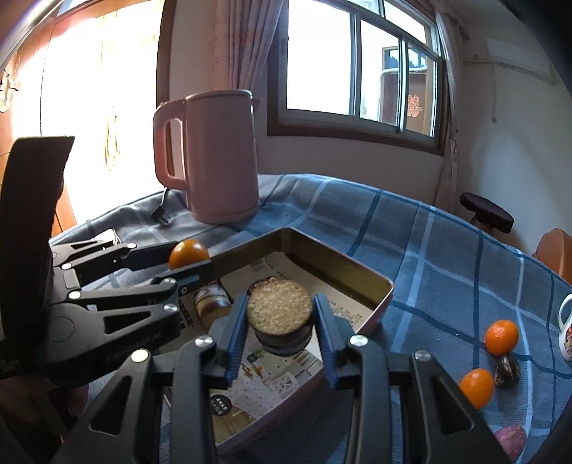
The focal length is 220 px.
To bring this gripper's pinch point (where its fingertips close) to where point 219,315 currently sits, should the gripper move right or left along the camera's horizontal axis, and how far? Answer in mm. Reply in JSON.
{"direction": "left", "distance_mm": 51}

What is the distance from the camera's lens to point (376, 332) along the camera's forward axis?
0.601 feet

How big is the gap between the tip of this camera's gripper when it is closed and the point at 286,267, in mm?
138

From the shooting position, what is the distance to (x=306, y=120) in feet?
3.667

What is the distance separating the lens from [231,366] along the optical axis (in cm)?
6.8

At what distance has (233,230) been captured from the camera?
34.7 cm

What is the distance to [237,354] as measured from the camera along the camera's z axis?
0.079m

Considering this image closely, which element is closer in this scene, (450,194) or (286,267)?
(286,267)

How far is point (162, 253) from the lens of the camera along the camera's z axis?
166 mm

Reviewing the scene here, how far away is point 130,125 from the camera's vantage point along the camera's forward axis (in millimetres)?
1353

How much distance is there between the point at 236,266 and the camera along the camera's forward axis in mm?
240

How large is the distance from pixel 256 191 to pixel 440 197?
91.14 inches

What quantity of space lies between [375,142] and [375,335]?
4.877 feet

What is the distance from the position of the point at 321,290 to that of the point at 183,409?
0.672 feet

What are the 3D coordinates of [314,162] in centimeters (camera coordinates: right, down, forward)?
(20.6, -48.1, 121.9)

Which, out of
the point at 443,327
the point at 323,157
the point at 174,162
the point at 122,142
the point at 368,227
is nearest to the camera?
the point at 443,327

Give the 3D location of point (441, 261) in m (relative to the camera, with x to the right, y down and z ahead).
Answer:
(0.242, 0.026, 0.261)

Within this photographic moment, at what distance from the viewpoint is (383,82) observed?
1.183 meters

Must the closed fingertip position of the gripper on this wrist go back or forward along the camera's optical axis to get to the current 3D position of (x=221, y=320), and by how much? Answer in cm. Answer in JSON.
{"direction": "back", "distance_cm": 3.6}

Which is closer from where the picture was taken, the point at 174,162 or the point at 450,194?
the point at 174,162

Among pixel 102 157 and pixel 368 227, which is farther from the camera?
pixel 102 157

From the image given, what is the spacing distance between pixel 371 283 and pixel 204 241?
0.236m

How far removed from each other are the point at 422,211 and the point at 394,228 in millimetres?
66

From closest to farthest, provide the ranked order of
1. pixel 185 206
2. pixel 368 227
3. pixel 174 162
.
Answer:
1. pixel 368 227
2. pixel 185 206
3. pixel 174 162

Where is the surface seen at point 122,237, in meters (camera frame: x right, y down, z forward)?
(-0.277, -0.012, 0.315)

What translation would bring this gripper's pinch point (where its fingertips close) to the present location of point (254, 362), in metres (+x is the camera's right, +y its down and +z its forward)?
(-0.021, 0.060, 0.031)

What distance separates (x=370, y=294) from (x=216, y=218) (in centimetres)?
27.3
